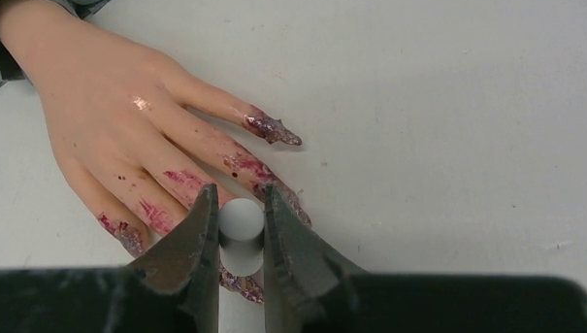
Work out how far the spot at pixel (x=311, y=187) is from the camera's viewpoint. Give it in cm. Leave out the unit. 19.4
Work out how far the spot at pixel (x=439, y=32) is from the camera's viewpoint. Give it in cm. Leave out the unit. 20.3
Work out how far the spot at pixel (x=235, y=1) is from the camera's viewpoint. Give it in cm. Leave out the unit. 24.8
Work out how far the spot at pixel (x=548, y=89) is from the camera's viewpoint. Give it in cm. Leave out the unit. 18.1
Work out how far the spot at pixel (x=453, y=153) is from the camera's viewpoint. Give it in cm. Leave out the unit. 18.3
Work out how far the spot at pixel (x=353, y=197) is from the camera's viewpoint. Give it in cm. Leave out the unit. 18.8
